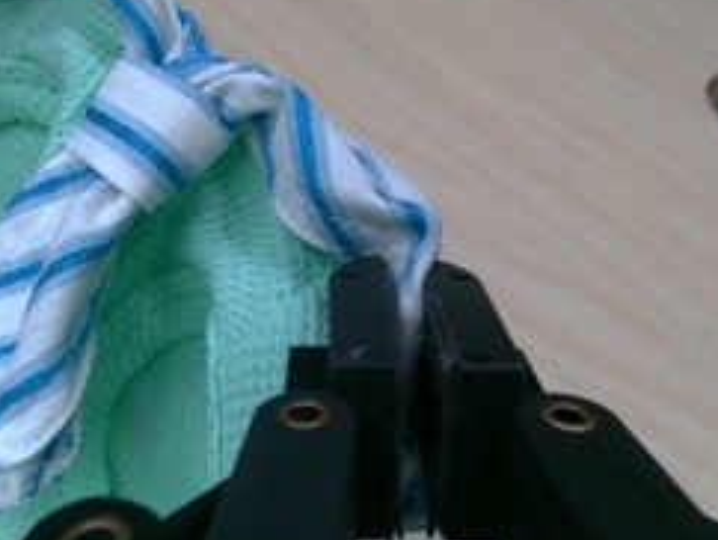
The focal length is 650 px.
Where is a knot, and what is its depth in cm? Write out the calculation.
Location: (149, 137)
Opposite edges: (97, 93), (199, 170)
Apparent size = sqrt((199 - 97)^2 + (170 - 93)^2) = 128 px
Real size ≈ 1.7 cm
Depth = focal length * real size / apparent size = 650 * 1.7 / 128 = 8.6 cm
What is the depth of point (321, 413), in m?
0.068
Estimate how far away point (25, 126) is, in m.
0.119
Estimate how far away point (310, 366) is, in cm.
8.3
